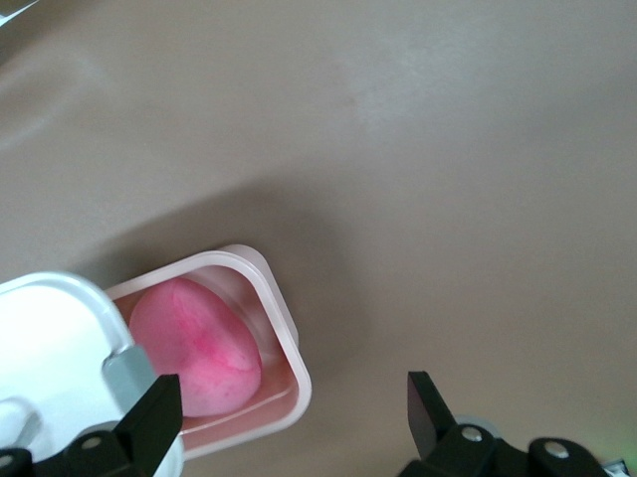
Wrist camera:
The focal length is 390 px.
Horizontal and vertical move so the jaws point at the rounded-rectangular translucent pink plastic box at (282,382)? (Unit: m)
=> Left by 0.038 meters; down by 0.171 meters.
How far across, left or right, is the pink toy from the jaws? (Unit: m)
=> Left by 0.141 meters.
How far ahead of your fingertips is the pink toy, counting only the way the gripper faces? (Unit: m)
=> 0.287 meters.
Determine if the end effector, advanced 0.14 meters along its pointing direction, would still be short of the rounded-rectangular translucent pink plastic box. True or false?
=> True.
